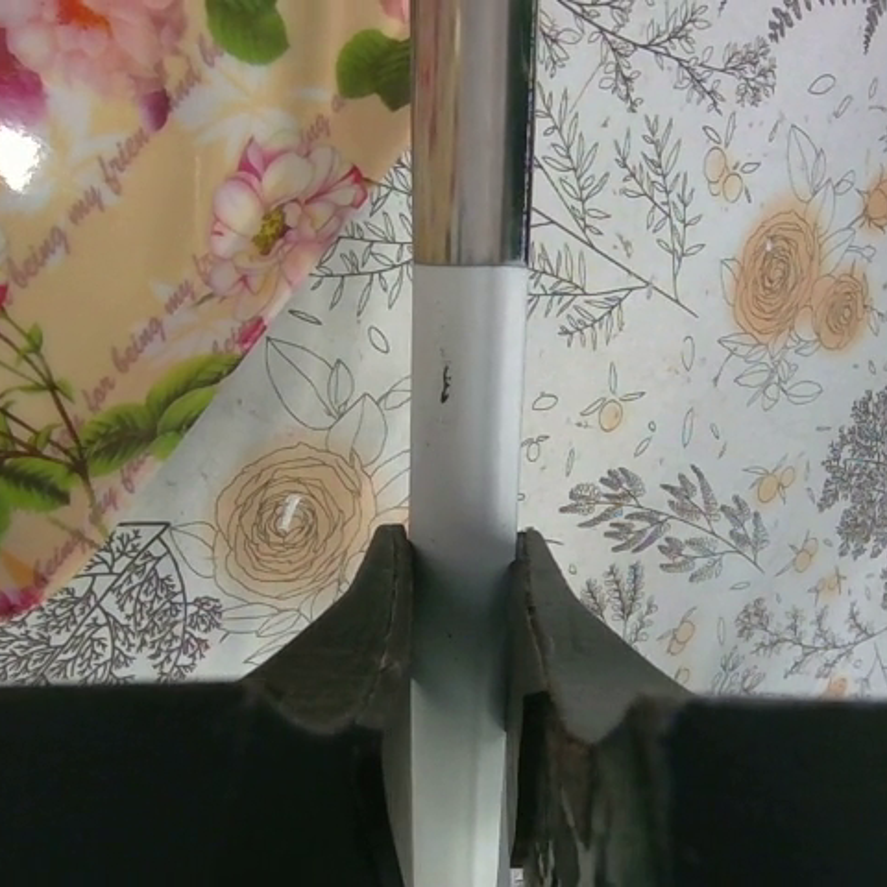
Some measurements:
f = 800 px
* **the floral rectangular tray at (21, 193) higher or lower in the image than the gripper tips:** Higher
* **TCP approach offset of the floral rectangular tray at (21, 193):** 3.9 centimetres
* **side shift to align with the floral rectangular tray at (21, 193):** Left 7.6 centimetres
